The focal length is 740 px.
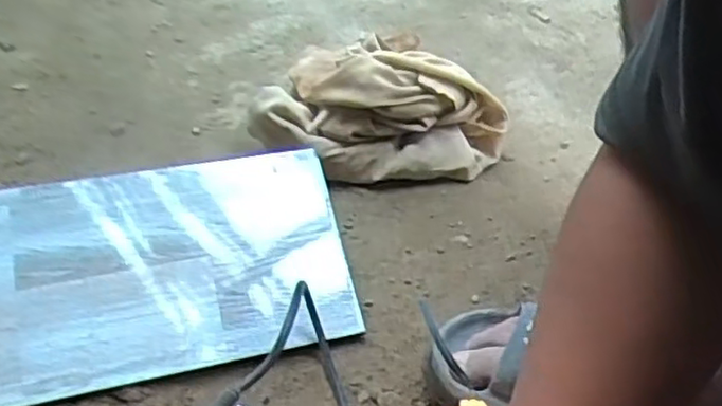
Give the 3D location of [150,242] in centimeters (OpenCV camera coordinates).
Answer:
(-18.5, 3.5, 65.1)

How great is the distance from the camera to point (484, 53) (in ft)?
3.403

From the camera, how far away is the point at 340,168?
2.601 ft

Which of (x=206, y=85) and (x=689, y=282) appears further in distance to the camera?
(x=206, y=85)

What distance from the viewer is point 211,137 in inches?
34.86

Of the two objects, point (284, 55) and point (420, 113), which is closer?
point (420, 113)

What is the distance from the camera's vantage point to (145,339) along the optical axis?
0.619 meters

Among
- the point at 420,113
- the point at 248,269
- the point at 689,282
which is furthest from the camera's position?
the point at 420,113

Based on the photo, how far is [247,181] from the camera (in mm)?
700

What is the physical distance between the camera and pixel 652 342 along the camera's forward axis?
333 mm

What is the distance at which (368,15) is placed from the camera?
3.664 feet

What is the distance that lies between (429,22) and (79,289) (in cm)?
67.6

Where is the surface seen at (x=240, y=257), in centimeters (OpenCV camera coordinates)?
(-10.7, 4.9, 66.0)

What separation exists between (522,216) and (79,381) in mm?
459

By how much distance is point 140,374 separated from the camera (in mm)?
609

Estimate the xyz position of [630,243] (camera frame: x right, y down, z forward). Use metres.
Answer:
(0.122, 0.019, 0.336)

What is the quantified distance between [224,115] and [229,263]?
0.310 meters

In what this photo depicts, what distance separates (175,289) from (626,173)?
1.374 ft

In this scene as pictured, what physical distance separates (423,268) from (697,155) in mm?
446

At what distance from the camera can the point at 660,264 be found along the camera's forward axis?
1.068 feet

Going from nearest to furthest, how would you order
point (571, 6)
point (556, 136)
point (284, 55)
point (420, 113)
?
point (420, 113) < point (556, 136) < point (284, 55) < point (571, 6)

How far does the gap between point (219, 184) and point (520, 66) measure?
51.7cm

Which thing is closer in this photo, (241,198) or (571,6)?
(241,198)
